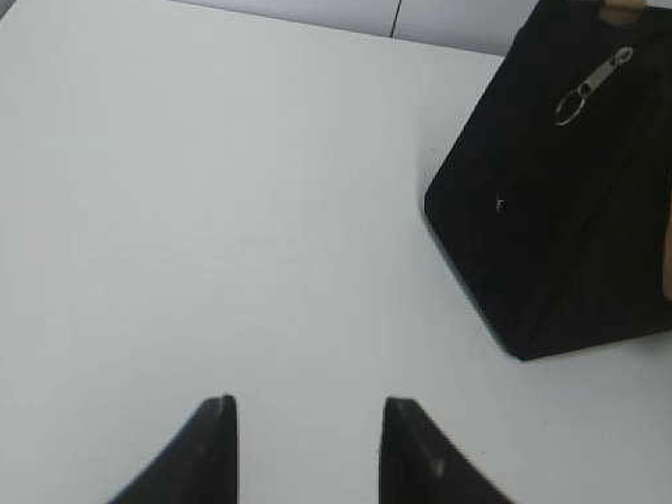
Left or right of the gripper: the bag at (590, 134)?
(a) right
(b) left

a

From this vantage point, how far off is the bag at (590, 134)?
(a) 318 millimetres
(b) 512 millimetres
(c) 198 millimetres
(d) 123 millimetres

a

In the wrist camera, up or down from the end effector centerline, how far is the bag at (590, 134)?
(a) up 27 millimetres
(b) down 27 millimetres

a

